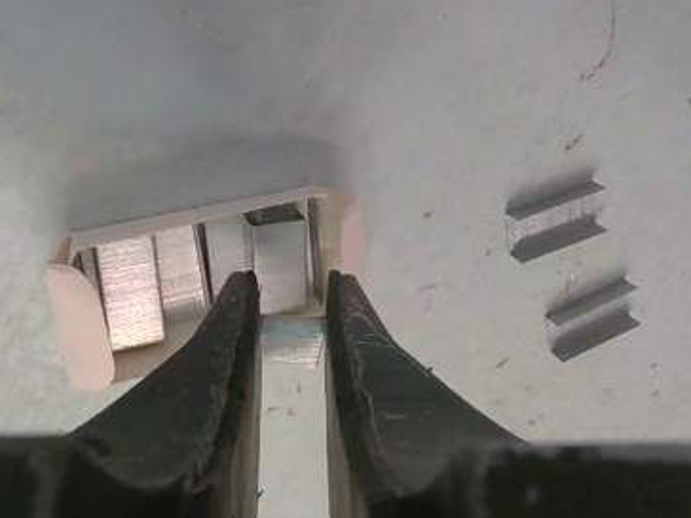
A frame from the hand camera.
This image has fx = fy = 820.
Seen from the camera, the spot at pixel [507, 253] lies further off than the spot at pixel [251, 78] by about 4.3 centimeters.
Relative to the camera, the spot at pixel [616, 186] sits at a depth of 21.8 centimeters.
The spot at pixel [35, 287] has a depth from the camera of 17.1 centimeters.
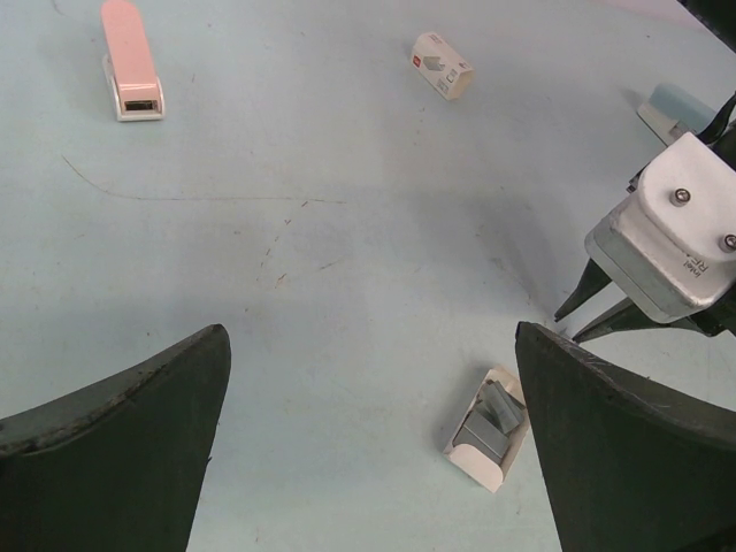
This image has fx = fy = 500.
Seen from the camera, the spot at pixel [334, 22] lies further off than the spot at pixel [181, 46] by about 7.6 centimeters.
Relative to the camera, the spot at pixel [282, 298] sits at a depth of 27.7 centimeters.
The spot at pixel [432, 244] has a depth from the camera of 33.3 centimeters.
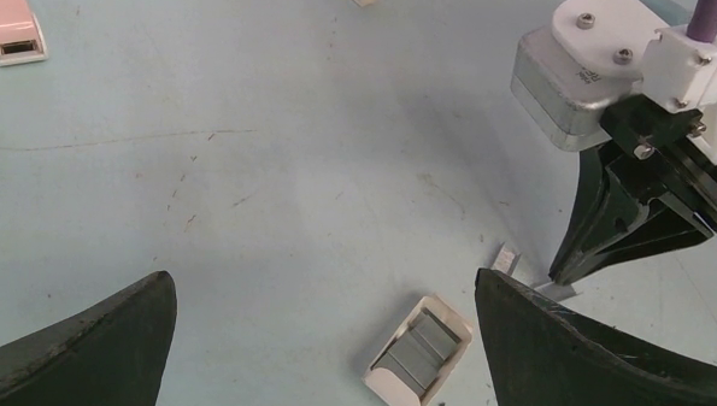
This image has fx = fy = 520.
Seen from the camera, the spot at pixel [318, 175] lies further off than the spot at pixel [562, 125] by about 13.3 centimeters.
Relative to the camera, the spot at pixel [711, 209] sits at a depth of 20.9 centimeters.
The spot at pixel [359, 99] has a depth from the camera of 36.1 centimeters.
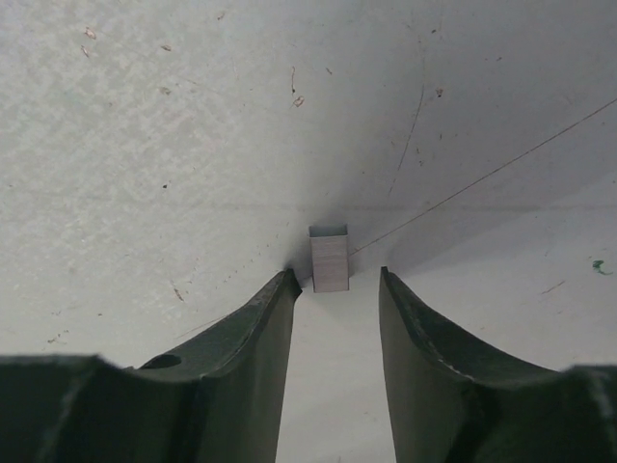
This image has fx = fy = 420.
Seen from the camera, the spot at pixel [503, 242] lies further off than the spot at pixel [275, 84] by about 3.6 centimeters.
Relative to the camera, the spot at pixel [67, 366] sits at a depth of 3.5 centimeters.
The spot at pixel [106, 203] has a depth from the camera of 13.0 centimeters.
